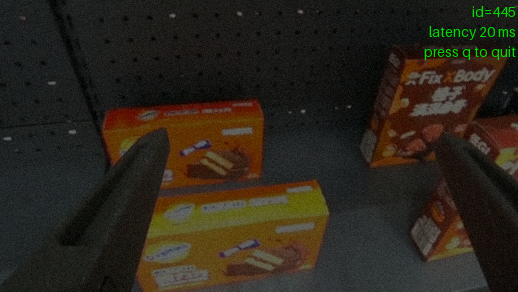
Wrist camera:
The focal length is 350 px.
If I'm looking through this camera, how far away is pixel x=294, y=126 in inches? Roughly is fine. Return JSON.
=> {"answer_in": 21}
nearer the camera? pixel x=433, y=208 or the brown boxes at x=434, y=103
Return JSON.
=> {"answer": "pixel x=433, y=208"}
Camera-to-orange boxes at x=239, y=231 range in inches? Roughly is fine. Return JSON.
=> {"answer_in": 12}
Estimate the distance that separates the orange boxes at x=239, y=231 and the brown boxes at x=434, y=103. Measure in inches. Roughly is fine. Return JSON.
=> {"answer_in": 12}
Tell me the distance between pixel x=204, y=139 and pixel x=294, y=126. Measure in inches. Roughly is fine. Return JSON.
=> {"answer_in": 7}
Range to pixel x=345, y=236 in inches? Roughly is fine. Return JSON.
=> {"answer_in": 16}
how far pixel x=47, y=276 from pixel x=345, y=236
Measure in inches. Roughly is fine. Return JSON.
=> {"answer_in": 15}
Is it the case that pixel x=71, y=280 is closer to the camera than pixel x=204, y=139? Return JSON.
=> {"answer": true}
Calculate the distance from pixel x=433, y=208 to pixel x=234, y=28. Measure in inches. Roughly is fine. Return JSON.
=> {"answer_in": 12}
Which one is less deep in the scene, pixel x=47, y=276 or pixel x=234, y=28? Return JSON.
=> {"answer": "pixel x=47, y=276"}
